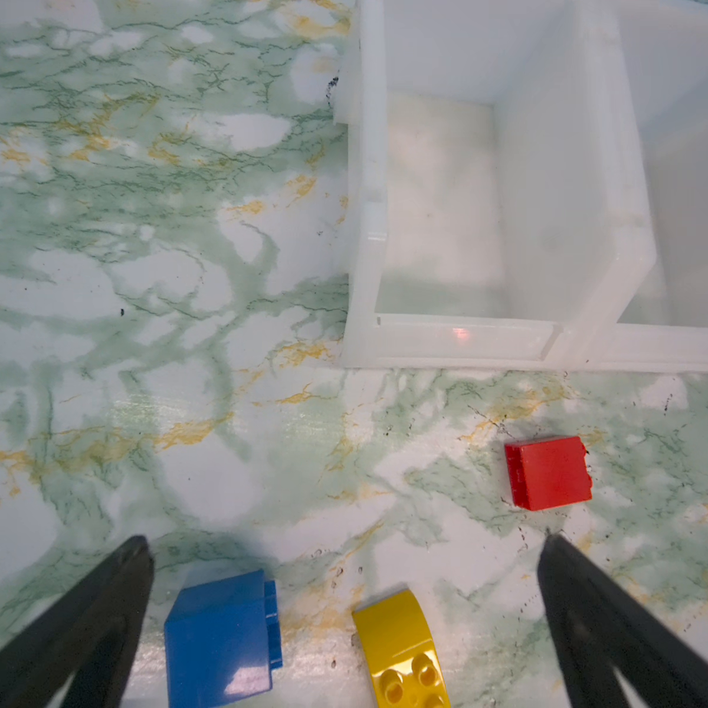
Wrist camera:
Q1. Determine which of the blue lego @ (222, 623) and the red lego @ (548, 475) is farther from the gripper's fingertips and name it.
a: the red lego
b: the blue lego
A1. a

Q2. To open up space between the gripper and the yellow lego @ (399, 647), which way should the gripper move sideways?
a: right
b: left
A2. b

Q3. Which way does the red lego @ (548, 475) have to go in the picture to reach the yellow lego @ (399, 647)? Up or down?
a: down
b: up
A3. a

